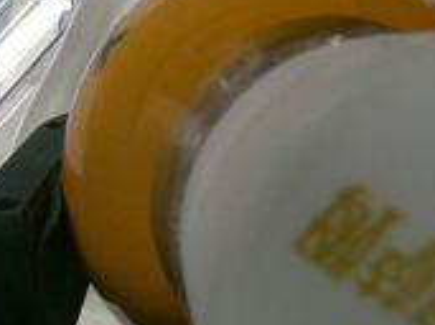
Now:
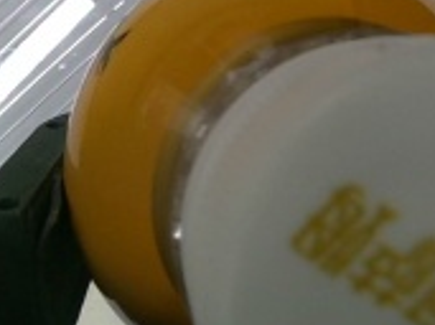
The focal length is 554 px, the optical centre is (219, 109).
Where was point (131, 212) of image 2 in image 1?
moved
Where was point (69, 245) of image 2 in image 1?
on the gripper
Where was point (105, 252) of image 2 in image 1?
on the gripper
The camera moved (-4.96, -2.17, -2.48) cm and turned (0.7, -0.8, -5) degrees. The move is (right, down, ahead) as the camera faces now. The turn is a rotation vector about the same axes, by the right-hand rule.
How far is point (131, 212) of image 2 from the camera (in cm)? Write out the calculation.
In image 1: it moved, so can't triangulate
Depth by eye ≈ 8.7 cm
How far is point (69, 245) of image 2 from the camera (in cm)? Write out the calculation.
In image 1: it moves with the camera, so can't triangulate
Depth by eye ≈ 9.5 cm
